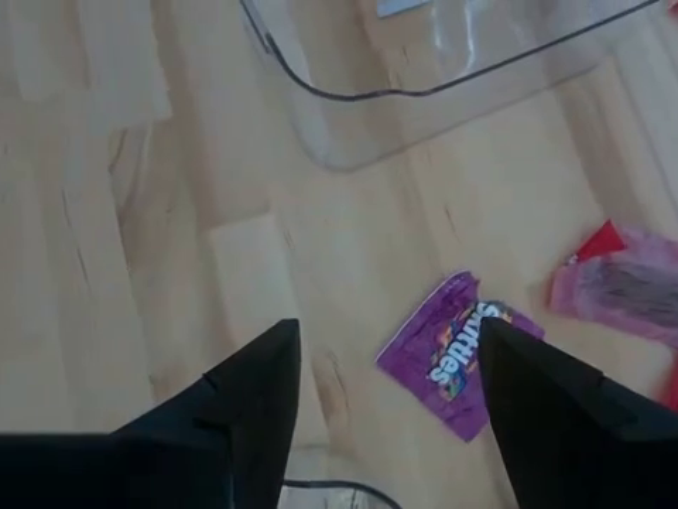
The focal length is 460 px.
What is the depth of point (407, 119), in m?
0.302
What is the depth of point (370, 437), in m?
0.263
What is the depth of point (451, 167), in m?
0.296
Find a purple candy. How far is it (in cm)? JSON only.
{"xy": [427, 358], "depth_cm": 27.0}
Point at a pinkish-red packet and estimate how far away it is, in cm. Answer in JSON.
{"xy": [653, 289], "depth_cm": 28.1}
